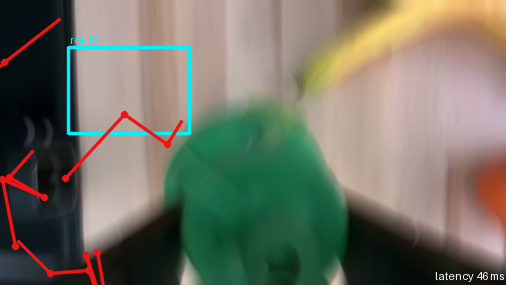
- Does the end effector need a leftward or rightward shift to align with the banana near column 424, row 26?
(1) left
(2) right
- 2
